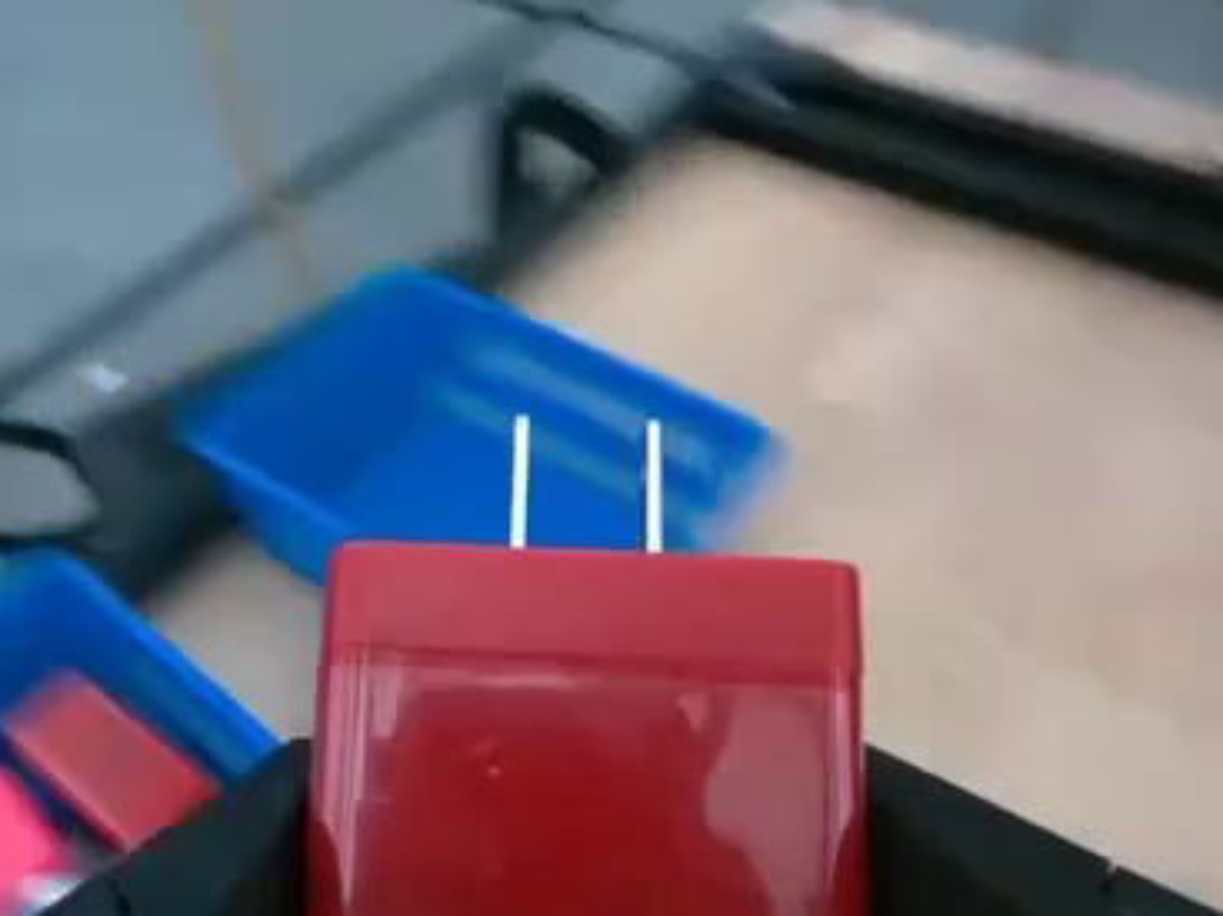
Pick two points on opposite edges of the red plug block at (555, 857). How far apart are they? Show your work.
Actual span: about 4.3 cm
Opposite edges: (308, 857), (864, 857)
Span in the image = 864 - 308 = 556 px
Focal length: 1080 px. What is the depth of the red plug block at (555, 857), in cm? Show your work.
Distance = focal length * actual span / span in the image = 1080 * 4.3 / 556 = 8.4 cm
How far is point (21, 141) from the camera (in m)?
2.204
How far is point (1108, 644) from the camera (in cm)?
34.9
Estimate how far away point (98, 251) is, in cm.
195.1
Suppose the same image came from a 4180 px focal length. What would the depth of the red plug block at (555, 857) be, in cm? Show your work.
Distance = focal length * actual span / span in the image = 4180 * 4.3 / 556 = 32.3 cm
